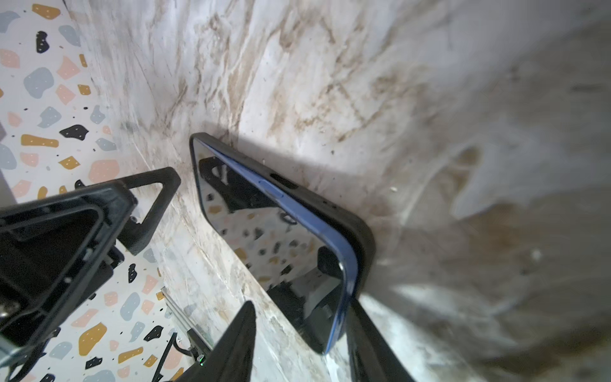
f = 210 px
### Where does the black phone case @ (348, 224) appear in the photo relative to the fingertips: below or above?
above

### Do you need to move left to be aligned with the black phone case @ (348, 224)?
nope

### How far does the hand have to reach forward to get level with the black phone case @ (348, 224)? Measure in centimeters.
1.1 centimeters

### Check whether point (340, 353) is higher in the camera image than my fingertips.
nope

